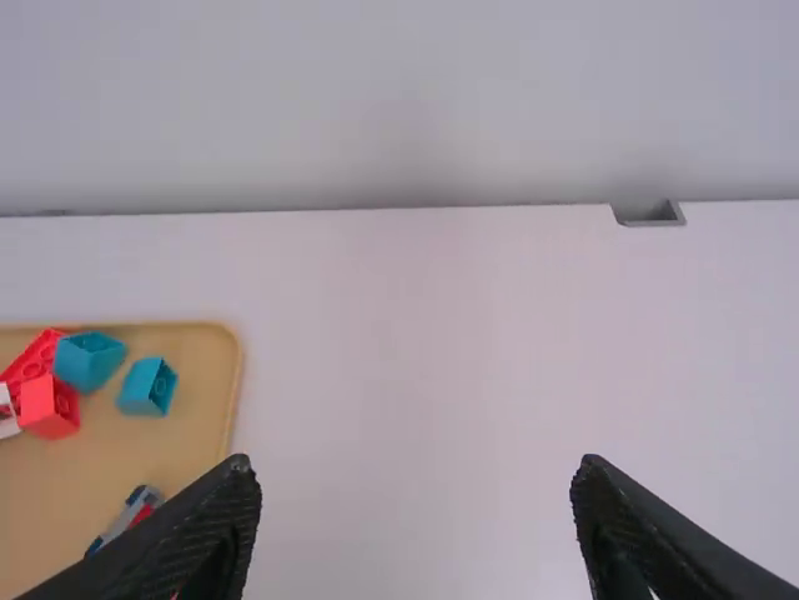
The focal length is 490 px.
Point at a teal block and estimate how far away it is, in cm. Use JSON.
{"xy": [90, 356], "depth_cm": 33.7}
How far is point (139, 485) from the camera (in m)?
0.315
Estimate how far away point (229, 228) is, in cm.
44.5
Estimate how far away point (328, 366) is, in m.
0.367
